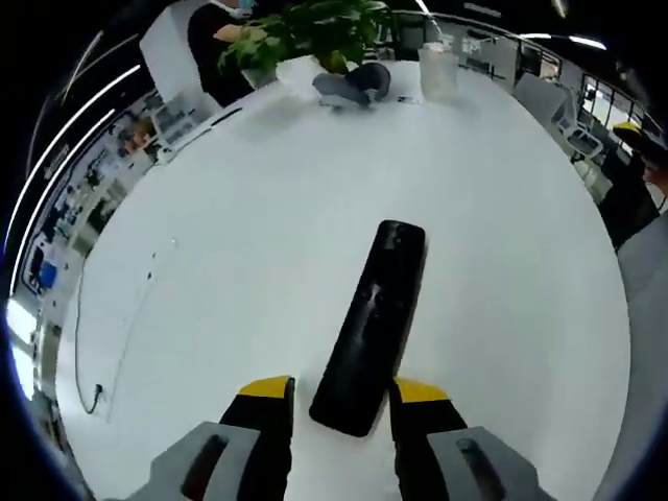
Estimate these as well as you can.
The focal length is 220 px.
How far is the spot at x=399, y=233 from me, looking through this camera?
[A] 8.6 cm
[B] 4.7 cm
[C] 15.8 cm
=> C
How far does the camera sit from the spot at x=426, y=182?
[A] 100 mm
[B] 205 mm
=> B
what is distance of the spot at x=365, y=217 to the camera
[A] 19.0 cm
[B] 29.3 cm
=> A
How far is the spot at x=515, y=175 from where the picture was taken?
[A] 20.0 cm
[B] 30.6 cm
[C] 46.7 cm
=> A
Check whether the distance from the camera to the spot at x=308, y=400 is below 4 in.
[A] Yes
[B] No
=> B
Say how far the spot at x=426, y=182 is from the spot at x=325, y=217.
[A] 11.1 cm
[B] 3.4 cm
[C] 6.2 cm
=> A
